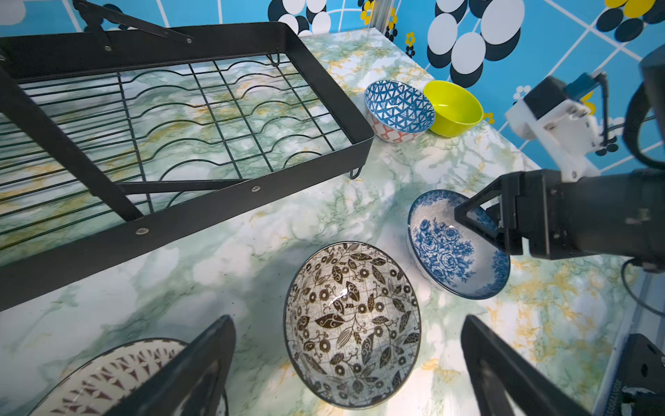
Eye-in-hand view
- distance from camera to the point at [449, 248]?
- 0.297m.
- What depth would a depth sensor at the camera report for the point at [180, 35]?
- 0.336m.
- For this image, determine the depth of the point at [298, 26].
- 0.541m.
